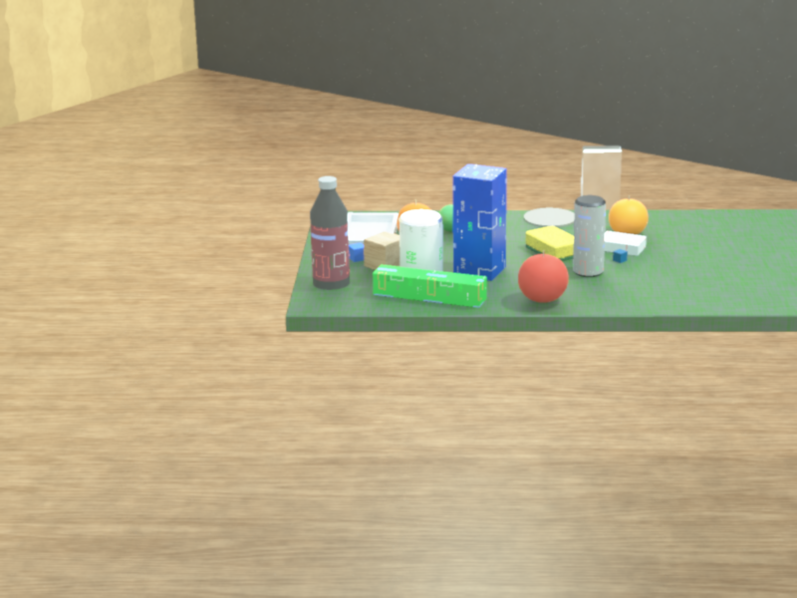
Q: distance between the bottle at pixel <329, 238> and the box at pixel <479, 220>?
That's roughly 0.26 meters.
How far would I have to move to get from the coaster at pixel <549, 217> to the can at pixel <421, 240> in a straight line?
Just about 0.40 meters.
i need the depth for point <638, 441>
3.57 meters.
